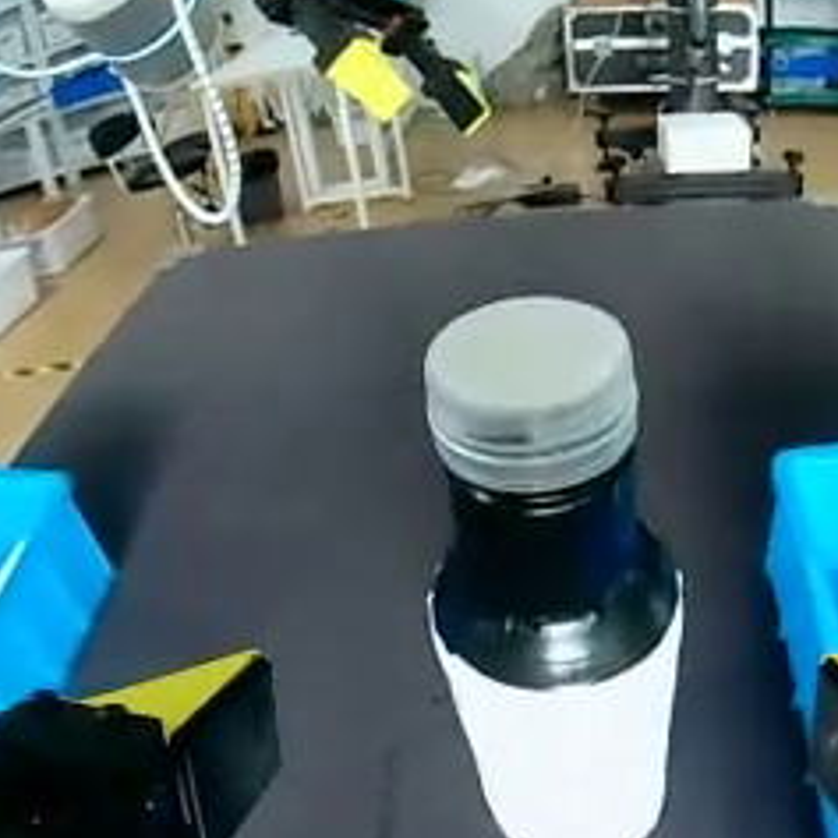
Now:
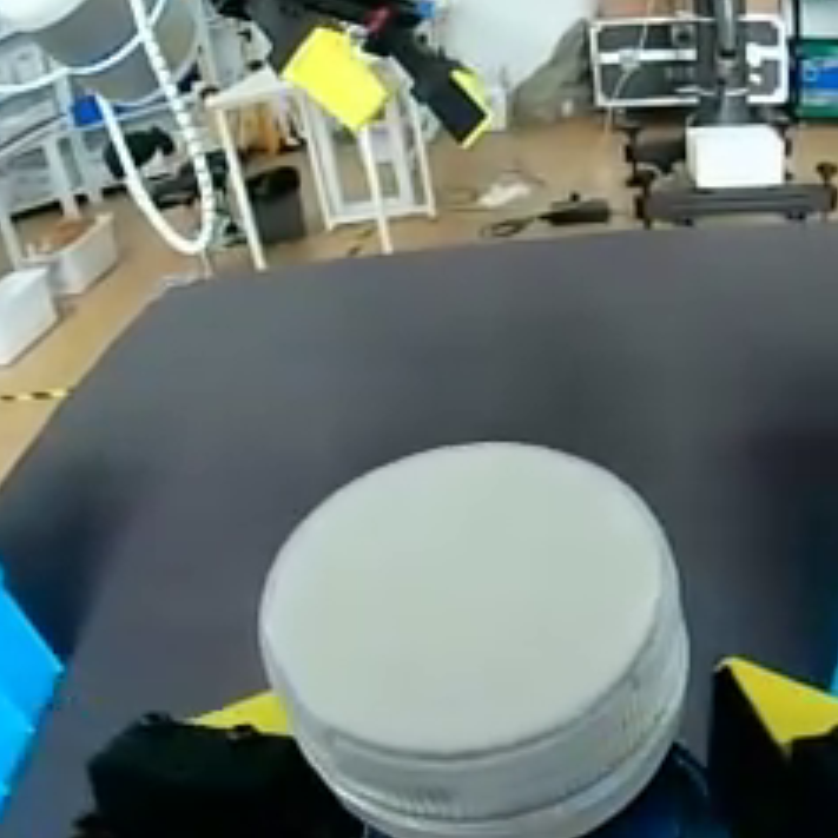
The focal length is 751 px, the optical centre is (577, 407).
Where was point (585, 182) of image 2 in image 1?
[557, 166]
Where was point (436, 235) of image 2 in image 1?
[414, 214]
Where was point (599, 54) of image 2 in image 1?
[573, 41]
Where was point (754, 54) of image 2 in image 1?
[725, 44]
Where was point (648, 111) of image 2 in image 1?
[621, 97]
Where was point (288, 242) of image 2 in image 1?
[266, 221]
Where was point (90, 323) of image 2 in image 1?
[77, 300]
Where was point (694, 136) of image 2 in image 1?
[665, 122]
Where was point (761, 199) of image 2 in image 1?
[728, 184]
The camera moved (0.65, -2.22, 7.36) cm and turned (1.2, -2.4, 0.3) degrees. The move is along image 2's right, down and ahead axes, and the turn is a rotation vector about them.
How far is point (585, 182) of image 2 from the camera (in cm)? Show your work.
Same point in image 1: (557, 166)
Lens distortion: too large to triangulate
Depth by eye ≈ 289.5 cm
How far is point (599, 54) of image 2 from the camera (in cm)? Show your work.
Same point in image 1: (573, 41)
Lens distortion: too large to triangulate
Depth by eye ≈ 320.1 cm
